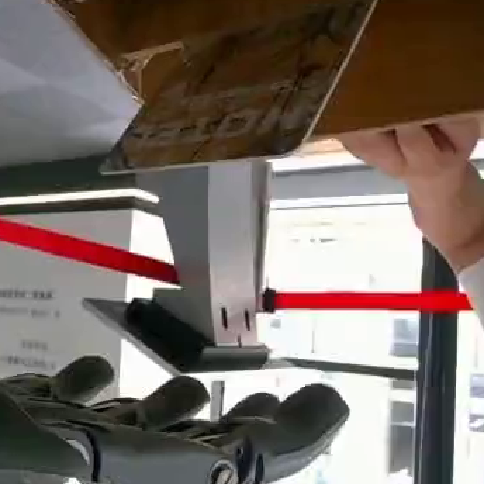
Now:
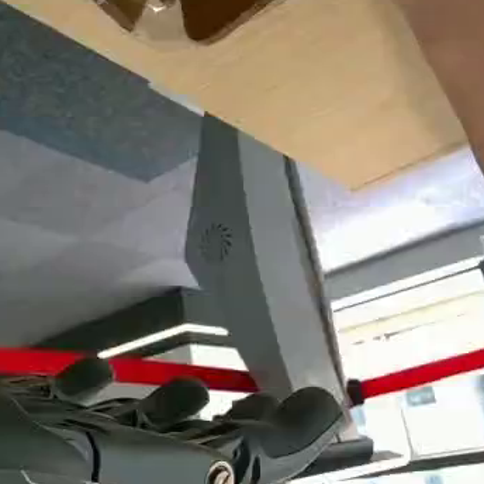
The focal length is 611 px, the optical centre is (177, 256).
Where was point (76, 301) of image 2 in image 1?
[32, 140]
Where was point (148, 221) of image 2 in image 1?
[119, 81]
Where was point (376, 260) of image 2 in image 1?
[332, 169]
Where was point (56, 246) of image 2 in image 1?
[21, 84]
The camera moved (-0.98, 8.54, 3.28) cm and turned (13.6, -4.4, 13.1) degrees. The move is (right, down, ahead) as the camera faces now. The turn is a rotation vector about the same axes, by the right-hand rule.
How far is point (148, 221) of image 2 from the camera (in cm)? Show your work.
In image 1: (119, 81)
Lens distortion: small
With the camera's turn undone = (119, 81) rotated by (-13.6, 4.4, -13.1) degrees = (147, 242)
Shift in y = 242 - 221 = 21 px
Pixels from centre = 242 - 256 = -14 px
Depth = (focal length · move down - pixels from centre · move ahead) / shift = (611 · 8.54 - (-14) · 3.28) / 21 = (5217.94 - (-45.92)) / 21 = 5263.86 / 21 = 250.7 cm
